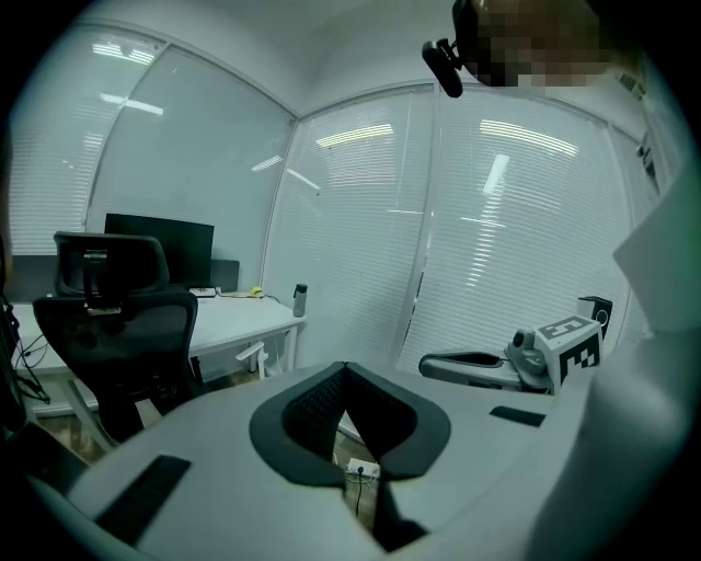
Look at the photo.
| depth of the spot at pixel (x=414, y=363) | 73.8 cm |
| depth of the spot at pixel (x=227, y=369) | 116.9 cm |
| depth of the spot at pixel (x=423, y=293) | 71.9 cm |
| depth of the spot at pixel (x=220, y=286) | 99.5 cm |
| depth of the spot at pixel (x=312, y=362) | 106.8 cm |
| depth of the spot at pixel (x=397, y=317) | 78.6 cm |
